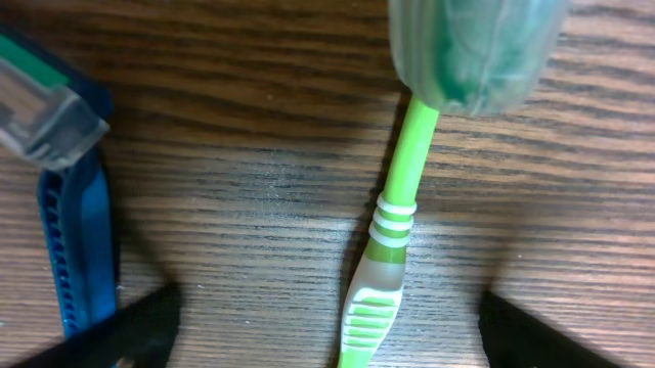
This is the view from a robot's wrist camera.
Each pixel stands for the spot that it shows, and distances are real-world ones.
> how far between the spot at column 79, row 304 and the spot at column 333, row 98
approx 8.6 cm
> how far away is the spot at column 212, row 280 from the camera in this shot
9.3 cm, roughly.
> Need depth of the spot at column 616, row 84 from the camera.
I'd estimate 6.1 cm.
> Please estimate how far the spot at column 212, row 280 lies from the spot at column 99, row 231.
I'd say 3.1 cm.
> Where along the depth axis is the spot at column 99, row 231, counting from the camera?
7.7 cm from the camera.
> What's the depth of the spot at column 306, row 127 in this frame?
About 6.7 cm from the camera.
